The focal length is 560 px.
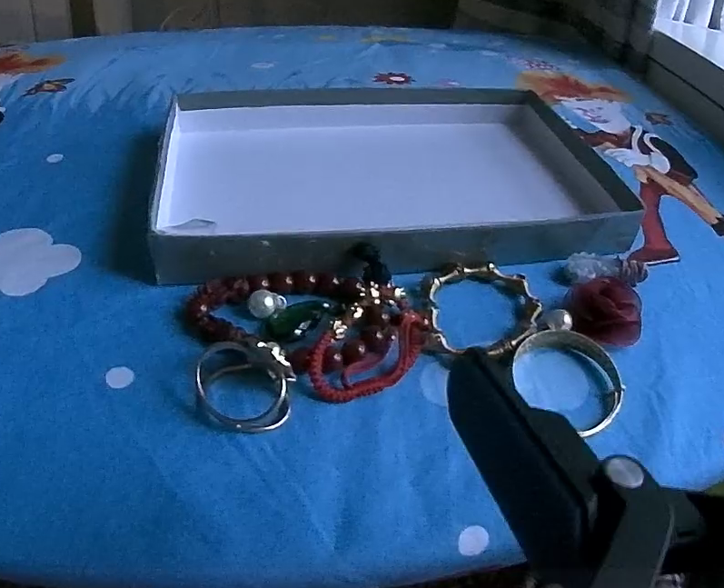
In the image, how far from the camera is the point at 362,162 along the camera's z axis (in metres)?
0.38

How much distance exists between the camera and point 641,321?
281mm

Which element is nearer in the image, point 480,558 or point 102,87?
point 480,558

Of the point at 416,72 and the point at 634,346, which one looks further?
the point at 416,72

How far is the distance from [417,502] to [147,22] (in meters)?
1.05

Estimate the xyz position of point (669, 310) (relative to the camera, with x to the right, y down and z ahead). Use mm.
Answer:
(188, 17, 304)

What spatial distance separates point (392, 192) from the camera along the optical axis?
0.36m

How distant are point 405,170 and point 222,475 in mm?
246

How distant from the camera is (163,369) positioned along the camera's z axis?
0.24 meters

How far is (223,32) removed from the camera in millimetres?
576

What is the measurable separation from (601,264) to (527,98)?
19.0cm

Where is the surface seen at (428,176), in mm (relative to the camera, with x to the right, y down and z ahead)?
(46, -77, 375)

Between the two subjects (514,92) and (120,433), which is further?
(514,92)

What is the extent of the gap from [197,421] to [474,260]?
17.0 centimetres

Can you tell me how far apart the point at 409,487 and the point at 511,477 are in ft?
0.43

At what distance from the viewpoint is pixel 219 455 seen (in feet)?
0.69

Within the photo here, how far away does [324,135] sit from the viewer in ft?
1.31

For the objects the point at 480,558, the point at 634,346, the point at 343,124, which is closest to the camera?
the point at 480,558

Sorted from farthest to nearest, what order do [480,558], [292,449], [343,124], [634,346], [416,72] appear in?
1. [416,72]
2. [343,124]
3. [634,346]
4. [292,449]
5. [480,558]

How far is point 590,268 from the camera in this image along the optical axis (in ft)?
1.00

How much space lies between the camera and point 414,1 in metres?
1.03

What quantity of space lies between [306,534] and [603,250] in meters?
0.24

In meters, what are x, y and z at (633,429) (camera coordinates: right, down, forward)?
(0.132, 0.067, 0.241)
